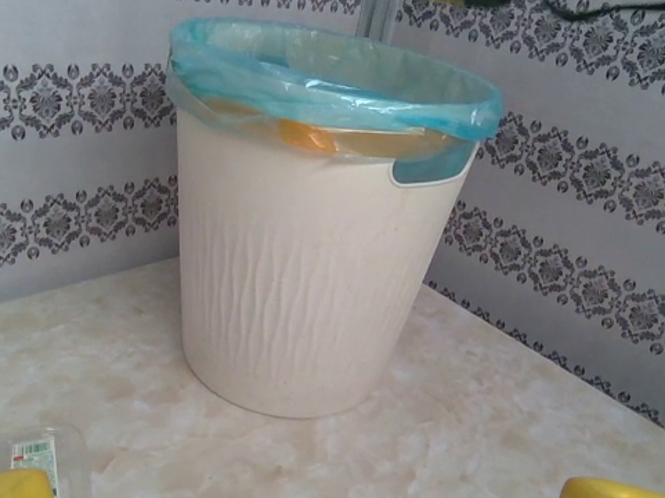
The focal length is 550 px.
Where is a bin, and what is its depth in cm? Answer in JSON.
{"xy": [328, 144], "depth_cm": 34.1}
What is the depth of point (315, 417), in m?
0.52
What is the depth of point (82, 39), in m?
0.53
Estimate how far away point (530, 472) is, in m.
0.50
